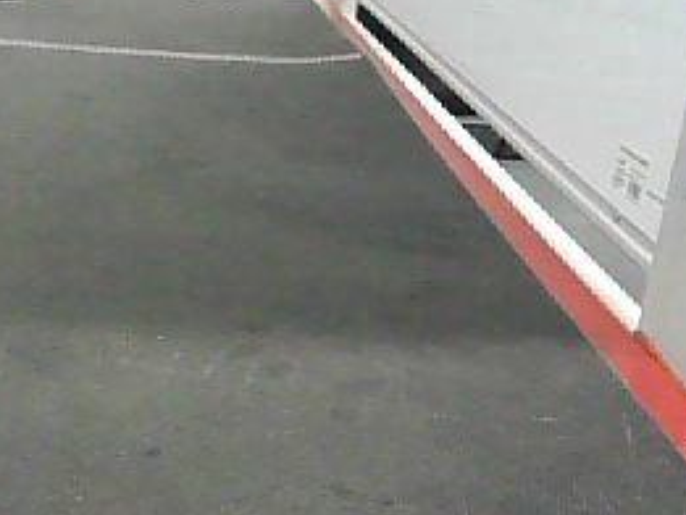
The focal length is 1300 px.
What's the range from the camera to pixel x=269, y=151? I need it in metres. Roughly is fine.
0.99 metres.
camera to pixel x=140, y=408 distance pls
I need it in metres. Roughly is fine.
Close to 0.56 metres.
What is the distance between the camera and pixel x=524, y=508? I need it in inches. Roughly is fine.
Approximately 20 inches.
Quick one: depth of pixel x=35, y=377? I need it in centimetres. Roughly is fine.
The depth is 57 centimetres.
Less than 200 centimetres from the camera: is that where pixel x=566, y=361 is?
yes
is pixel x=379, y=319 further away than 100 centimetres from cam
no
